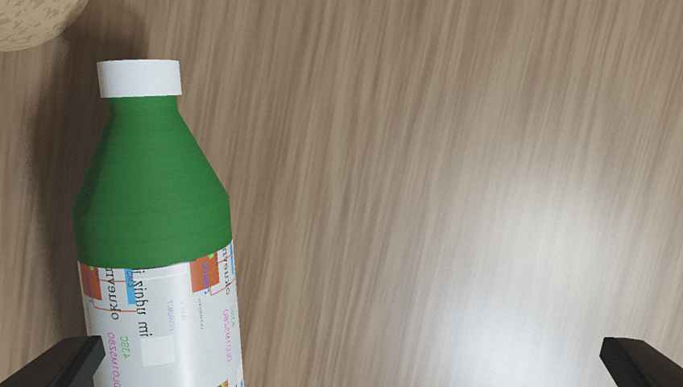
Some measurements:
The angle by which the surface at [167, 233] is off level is 18 deg.
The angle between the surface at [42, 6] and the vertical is 1 deg.
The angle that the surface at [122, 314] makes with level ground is 18 deg.
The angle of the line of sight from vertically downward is 14 deg.
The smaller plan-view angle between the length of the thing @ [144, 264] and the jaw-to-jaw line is 88 deg.
